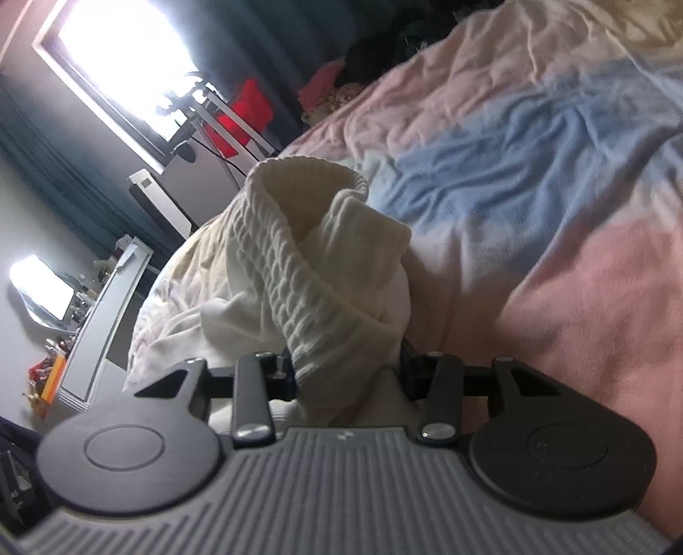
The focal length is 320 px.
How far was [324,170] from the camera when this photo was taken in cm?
15.4

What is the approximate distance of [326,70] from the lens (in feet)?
4.117

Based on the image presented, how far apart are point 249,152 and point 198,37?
810 millimetres

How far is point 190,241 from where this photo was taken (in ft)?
2.193

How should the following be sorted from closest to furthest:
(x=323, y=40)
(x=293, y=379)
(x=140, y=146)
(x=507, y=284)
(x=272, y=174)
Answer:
(x=293, y=379) < (x=272, y=174) < (x=507, y=284) < (x=323, y=40) < (x=140, y=146)

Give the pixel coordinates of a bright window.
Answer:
(124, 55)

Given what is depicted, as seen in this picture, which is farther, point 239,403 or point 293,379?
point 293,379

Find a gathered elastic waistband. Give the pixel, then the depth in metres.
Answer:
(299,273), 0.111 metres

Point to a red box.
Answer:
(243,115)

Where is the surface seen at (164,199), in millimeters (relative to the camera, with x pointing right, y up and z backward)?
(-760, 285, -1142)

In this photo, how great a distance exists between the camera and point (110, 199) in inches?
60.29

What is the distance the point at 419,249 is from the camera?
255 millimetres

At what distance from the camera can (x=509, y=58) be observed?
1.172 ft

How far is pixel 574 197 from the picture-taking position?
17.8 centimetres

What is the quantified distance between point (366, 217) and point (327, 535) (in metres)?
0.104

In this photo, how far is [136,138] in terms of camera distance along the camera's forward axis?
5.009ft

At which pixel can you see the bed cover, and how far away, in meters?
(533, 170), 0.224 meters

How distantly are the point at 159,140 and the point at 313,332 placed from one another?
6.713 feet

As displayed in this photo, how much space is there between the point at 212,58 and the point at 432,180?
4.980ft

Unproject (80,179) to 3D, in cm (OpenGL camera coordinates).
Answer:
(-166.6, 55.2, -140.1)
